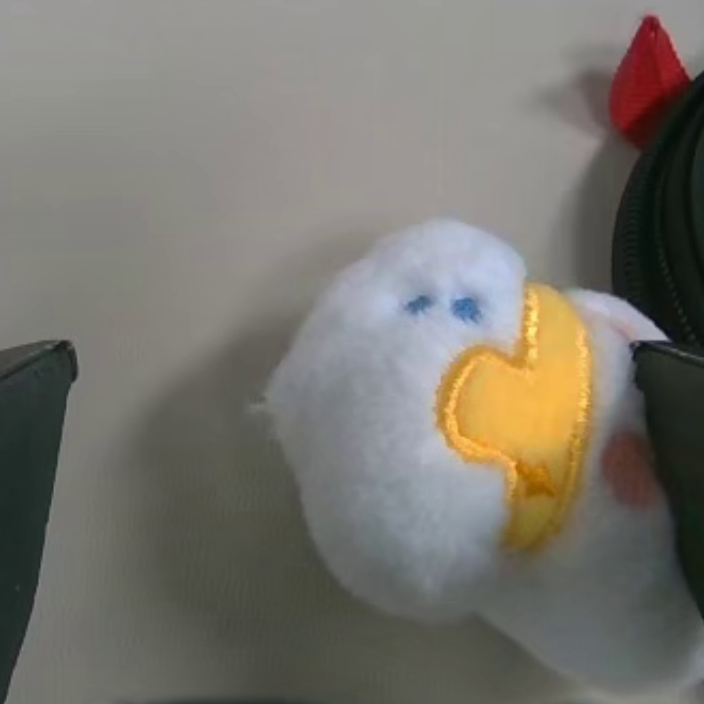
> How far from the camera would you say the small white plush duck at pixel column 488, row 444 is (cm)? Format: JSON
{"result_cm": 9.6}
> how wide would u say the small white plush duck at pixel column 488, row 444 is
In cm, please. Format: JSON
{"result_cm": 4.2}
